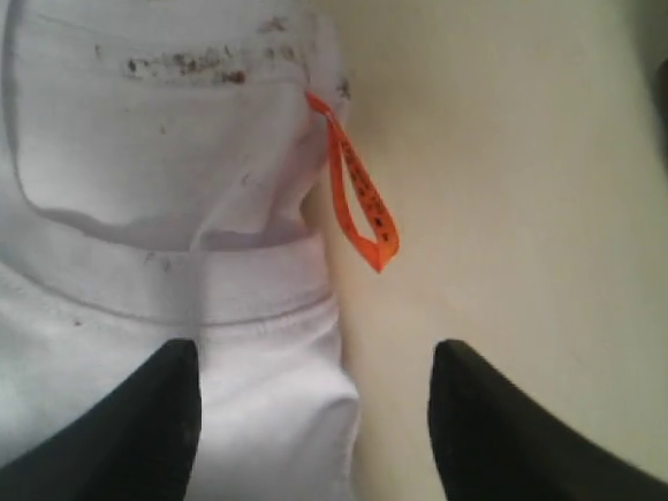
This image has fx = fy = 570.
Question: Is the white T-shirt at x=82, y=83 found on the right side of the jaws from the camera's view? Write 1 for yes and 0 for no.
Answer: 0

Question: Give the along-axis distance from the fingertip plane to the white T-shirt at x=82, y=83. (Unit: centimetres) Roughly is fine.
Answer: about 10cm

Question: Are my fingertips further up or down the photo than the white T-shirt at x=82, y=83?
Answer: down

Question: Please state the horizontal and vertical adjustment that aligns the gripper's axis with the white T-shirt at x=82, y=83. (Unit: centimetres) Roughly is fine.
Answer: left: 8cm, up: 5cm

